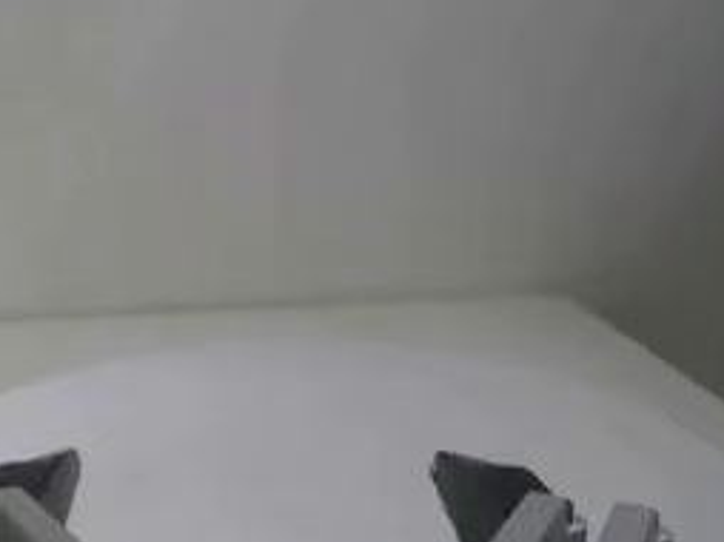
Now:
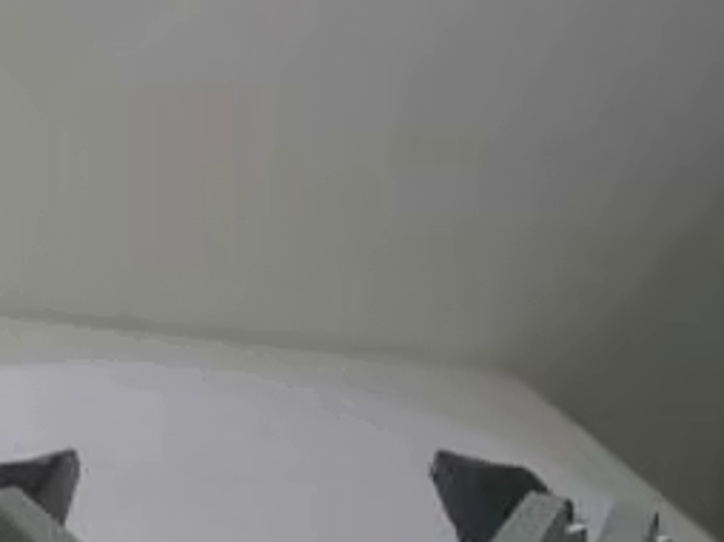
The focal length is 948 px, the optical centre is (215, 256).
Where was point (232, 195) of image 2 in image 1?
[254, 167]
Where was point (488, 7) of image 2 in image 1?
out of view
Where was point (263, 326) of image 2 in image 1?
[307, 289]
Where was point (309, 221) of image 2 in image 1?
[334, 178]
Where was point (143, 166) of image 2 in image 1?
[163, 154]
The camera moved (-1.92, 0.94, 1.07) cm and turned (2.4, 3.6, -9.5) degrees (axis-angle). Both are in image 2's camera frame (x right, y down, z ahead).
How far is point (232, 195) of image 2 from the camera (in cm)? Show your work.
Same point in image 1: (254, 167)
Lens distortion: small
Without the rotation = (254, 167) rotated by (-2.4, -3.6, 9.5) degrees = (205, 210)
Disparity in x = 205 - 232 = -27 px
Pixels from centre = 205 - 215 = -10 px
Depth = (focal length · move right - pixels from centre · move ahead) / disparity = (948 · (-1.92) - (-10) · 1.07) / (-27) = (-1820.16 - (-10.7)) / (-27) = -1809.46 / (-27) = 67.0 cm
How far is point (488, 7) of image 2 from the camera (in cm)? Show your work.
Same point in image 1: out of view, so can't triangulate
Estimated depth ≈ 66.2 cm
